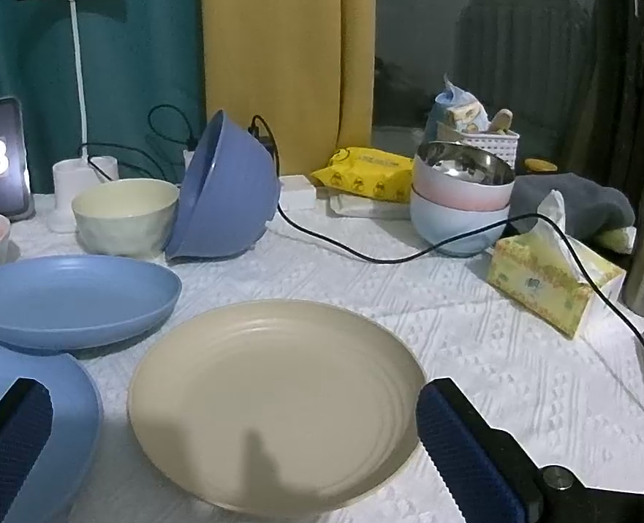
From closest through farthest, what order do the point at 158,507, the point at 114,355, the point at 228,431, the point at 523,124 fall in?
the point at 158,507, the point at 228,431, the point at 114,355, the point at 523,124

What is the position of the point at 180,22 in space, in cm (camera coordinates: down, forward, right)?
(-33.0, 53.5, -18.1)

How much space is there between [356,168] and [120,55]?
0.35 meters

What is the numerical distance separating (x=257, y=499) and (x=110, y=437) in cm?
10.5

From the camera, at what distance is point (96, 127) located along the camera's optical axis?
541 millimetres

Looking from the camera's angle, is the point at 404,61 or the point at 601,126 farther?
the point at 601,126

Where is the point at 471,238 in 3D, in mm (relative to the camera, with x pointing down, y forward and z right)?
(-23, 466, 162)

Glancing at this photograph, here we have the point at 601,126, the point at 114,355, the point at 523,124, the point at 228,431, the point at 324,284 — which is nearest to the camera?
the point at 228,431

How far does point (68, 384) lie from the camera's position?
26.4 centimetres

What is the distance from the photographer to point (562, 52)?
121.4 cm

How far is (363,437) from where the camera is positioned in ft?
0.89

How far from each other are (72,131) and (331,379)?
1.636ft

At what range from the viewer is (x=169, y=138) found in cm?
59.5

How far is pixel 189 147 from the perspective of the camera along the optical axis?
602mm

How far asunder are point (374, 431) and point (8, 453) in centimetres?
23.7

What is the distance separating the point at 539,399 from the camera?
12.04 inches

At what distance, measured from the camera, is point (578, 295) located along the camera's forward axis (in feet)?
1.16

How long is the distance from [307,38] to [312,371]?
1.406 feet

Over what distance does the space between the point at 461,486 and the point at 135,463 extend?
21.9cm

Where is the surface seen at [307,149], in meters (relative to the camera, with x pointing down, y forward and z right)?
(-0.160, 0.633, -0.018)

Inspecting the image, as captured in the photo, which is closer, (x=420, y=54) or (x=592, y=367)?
(x=592, y=367)

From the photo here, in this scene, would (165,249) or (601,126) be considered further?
(601,126)

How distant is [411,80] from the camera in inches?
35.83
